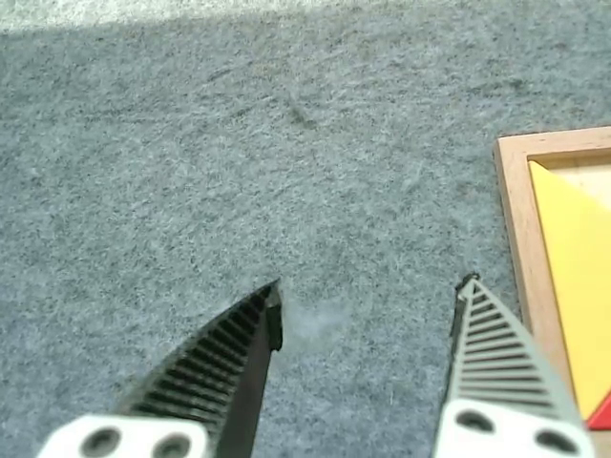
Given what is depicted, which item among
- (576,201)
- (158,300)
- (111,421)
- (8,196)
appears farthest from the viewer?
(8,196)

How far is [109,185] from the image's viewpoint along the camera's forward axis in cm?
21.6

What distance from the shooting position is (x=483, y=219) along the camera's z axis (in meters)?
0.179

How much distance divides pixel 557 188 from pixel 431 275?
5.8 centimetres

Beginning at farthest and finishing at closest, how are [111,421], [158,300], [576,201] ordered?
[158,300] → [576,201] → [111,421]

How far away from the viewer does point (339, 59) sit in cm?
21.4

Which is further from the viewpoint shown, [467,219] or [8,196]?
[8,196]

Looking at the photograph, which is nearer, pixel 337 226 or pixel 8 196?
pixel 337 226

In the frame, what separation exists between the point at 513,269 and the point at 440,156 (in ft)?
0.184

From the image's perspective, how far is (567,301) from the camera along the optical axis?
0.515 ft

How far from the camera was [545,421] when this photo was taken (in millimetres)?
70

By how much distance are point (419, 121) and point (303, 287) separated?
92 mm

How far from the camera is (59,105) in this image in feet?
0.773

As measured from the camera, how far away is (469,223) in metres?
0.180

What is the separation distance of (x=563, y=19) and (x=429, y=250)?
12.8 cm

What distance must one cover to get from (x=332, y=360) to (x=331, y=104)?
4.63 inches

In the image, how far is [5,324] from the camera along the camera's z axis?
0.202m

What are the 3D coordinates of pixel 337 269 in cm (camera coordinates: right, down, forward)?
(1.4, 1.8, 18.3)

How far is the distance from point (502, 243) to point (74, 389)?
0.626 ft

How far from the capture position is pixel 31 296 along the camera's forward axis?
0.669ft

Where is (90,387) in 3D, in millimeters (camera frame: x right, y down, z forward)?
(-92, 69, 186)

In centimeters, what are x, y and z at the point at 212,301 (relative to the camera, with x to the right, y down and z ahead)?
(-4.1, 3.2, 18.9)
